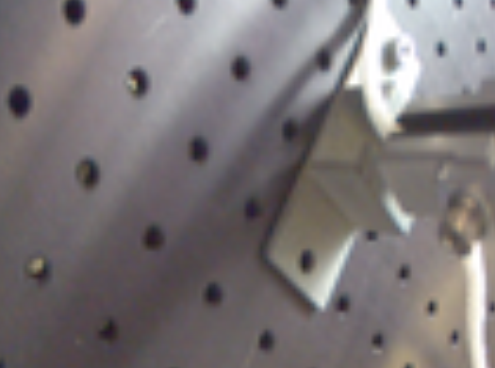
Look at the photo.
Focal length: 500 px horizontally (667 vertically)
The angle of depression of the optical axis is 59 deg.
